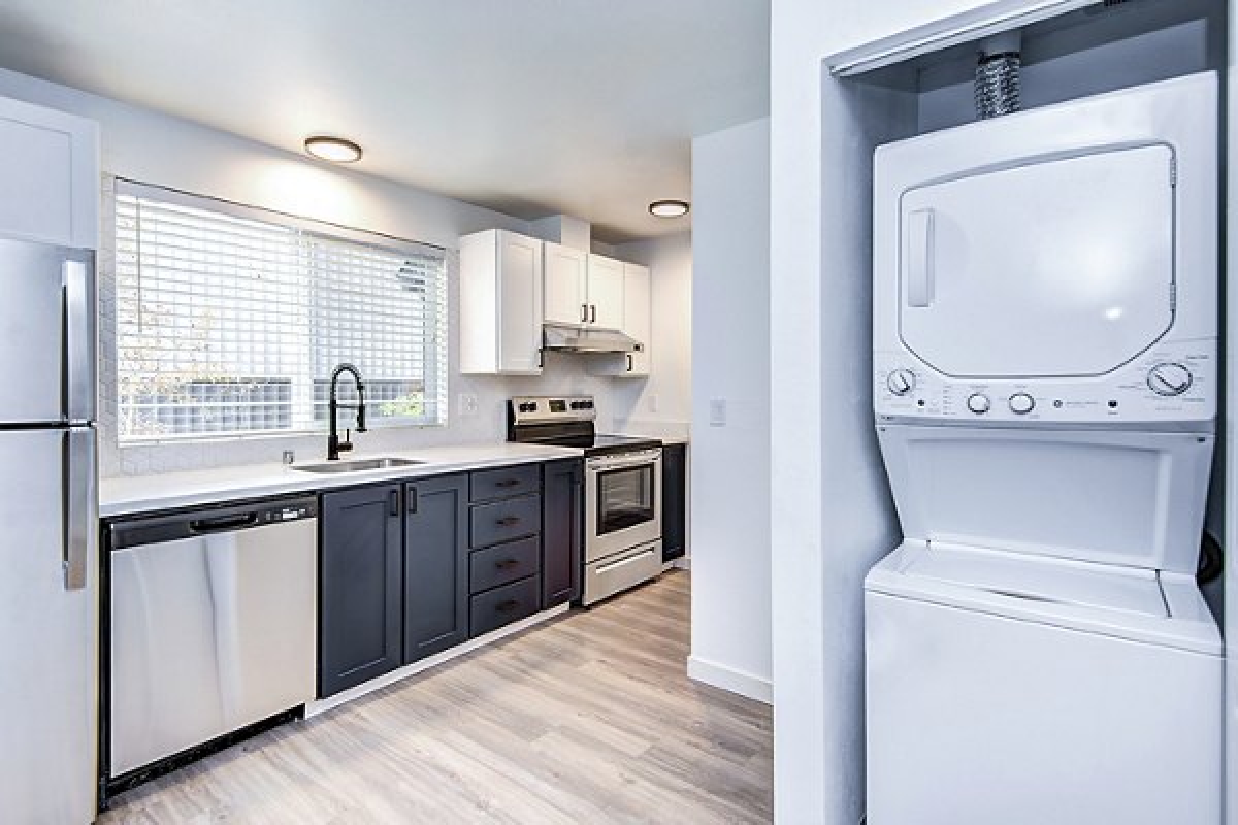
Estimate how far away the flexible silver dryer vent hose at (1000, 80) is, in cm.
140.2
